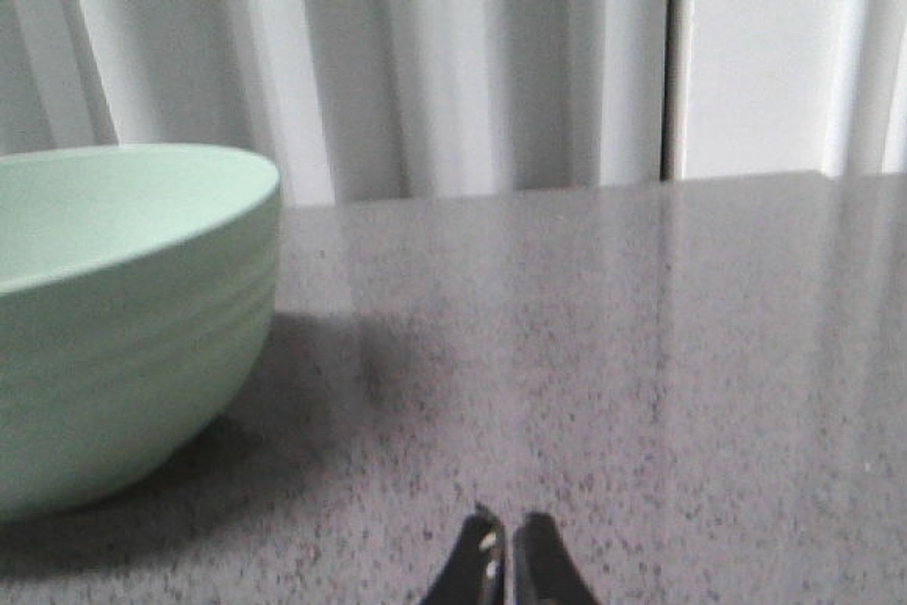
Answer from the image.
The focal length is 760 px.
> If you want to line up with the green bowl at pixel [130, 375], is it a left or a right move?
Left
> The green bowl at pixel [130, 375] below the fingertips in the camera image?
No
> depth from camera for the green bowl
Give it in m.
0.222 m
